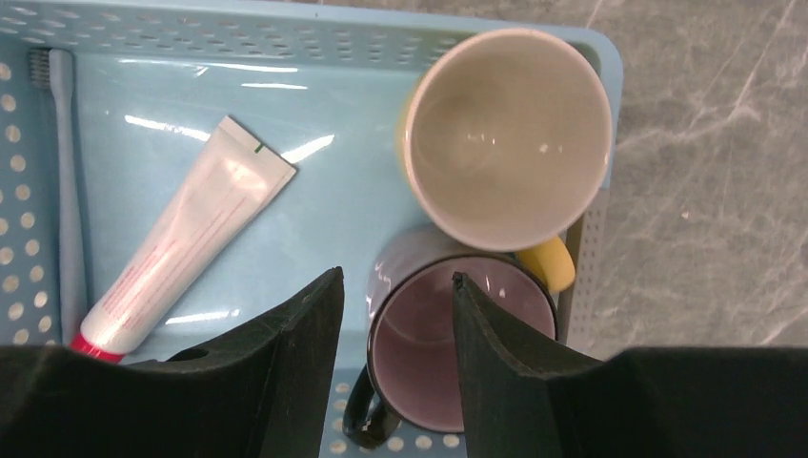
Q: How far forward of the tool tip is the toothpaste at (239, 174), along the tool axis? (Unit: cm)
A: Around 8.9 cm forward.
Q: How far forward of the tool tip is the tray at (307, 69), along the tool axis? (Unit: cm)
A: Around 13.6 cm to go.
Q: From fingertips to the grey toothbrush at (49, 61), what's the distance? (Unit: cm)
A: I estimate 21.6 cm.
